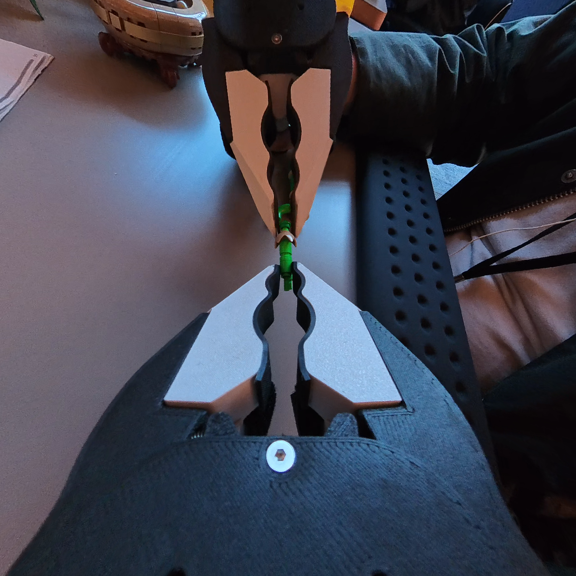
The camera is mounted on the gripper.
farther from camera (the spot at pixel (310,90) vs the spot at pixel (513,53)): The spot at pixel (513,53)
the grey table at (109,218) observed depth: 165 mm
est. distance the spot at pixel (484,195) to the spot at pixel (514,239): 71 mm
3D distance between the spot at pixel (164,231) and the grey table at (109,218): 35 mm
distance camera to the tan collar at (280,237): 154 mm
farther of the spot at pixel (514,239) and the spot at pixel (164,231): The spot at pixel (514,239)
